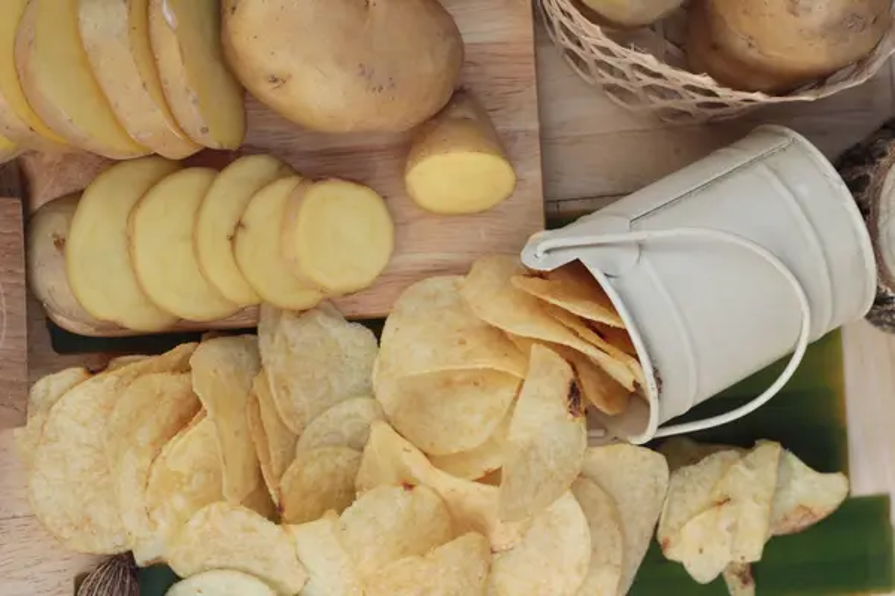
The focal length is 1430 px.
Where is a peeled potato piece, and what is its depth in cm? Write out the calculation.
Pixel: (111, 248)
Edges: (112, 321), (115, 166)
Span in the image = sqrt((115 - 112)**2 + (321 - 166)**2) = 155 px
Actual span ~ 5.3 cm
Depth = focal length * actual span / span in the image = 1430 * 5.3 / 155 = 48.9 cm
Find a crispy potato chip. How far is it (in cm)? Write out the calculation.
Pixel: (85, 461)
Edges: (60, 541), (120, 368)
Span in the image = sqrt((120 - 60)**2 + (541 - 368)**2) = 183 px
Actual span ~ 6.5 cm
Depth = focal length * actual span / span in the image = 1430 * 6.5 / 183 = 50.8 cm
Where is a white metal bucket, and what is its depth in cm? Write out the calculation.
Pixel: (722, 273)
Edges: (600, 419), (848, 192)
Span in the image = sqrt((848 - 600)**2 + (419 - 192)**2) = 336 px
Actual span ~ 10.5 cm
Depth = focal length * actual span / span in the image = 1430 * 10.5 / 336 = 44.7 cm
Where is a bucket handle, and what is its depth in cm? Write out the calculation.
Pixel: (728, 240)
Edges: (606, 234), (791, 377)
Span in the image = sqrt((791 - 606)**2 + (377 - 234)**2) = 234 px
Actual span ~ 7.0 cm
Depth = focal length * actual span / span in the image = 1430 * 7.0 / 234 = 42.8 cm
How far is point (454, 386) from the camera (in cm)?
49.4
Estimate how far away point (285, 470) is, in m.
0.502
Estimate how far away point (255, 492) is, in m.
0.507
